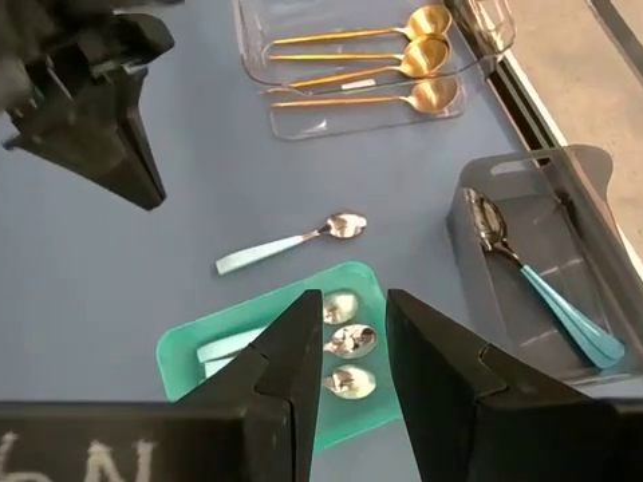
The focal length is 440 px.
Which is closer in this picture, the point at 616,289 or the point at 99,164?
the point at 99,164

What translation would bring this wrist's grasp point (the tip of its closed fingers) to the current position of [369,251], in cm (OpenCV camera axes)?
(3.7, -0.8, 32.7)

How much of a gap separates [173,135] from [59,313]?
0.218 m

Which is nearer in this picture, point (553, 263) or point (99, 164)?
point (99, 164)

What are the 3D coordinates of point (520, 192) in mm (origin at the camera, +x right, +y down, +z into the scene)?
(199, -49, 435)

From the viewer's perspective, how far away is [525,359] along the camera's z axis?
0.394m

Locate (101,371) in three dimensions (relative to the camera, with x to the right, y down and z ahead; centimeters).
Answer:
(-20.4, 12.0, 40.1)

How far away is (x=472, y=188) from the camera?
1.337 ft

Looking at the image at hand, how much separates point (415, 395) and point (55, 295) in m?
0.442

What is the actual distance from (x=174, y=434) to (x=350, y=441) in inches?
14.88

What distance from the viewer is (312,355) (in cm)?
7.5

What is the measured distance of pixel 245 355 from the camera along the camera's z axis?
0.071m

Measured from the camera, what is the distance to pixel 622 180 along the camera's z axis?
1382 millimetres

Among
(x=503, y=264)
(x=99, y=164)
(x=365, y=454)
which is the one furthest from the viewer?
(x=503, y=264)

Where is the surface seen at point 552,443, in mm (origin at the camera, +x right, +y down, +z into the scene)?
(25, 22, 46)

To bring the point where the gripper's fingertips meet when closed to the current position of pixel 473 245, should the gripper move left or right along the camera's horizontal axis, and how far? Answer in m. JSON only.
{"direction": "right", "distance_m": 0.119}

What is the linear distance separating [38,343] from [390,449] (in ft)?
1.114

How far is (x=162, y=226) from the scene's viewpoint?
448 millimetres

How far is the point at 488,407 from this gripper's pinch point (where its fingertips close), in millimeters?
53

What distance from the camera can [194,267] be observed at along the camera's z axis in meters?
0.433

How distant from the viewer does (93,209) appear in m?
0.456

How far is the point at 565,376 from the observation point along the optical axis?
0.385 metres

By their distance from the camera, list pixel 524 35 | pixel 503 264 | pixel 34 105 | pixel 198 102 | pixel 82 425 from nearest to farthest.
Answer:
pixel 82 425 < pixel 34 105 < pixel 503 264 < pixel 198 102 < pixel 524 35

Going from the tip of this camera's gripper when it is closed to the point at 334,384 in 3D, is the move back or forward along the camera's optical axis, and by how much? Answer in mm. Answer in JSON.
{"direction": "forward", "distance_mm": 277}

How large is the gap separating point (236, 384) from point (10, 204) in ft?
1.688

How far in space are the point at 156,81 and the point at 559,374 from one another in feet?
1.726
